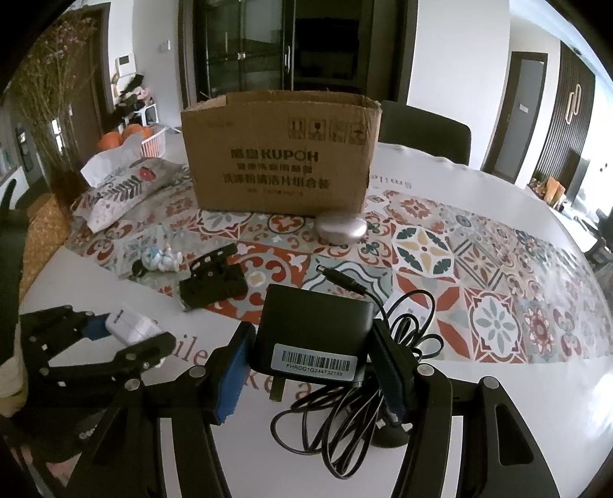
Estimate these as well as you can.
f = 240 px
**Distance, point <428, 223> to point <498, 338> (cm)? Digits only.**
19.5

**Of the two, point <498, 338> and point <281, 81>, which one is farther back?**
point <281, 81>

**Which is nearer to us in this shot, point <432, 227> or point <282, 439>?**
point <282, 439>

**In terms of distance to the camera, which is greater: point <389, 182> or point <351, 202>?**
point <389, 182>

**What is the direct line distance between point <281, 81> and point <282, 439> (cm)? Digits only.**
170.4

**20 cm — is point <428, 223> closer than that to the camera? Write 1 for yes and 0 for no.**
0

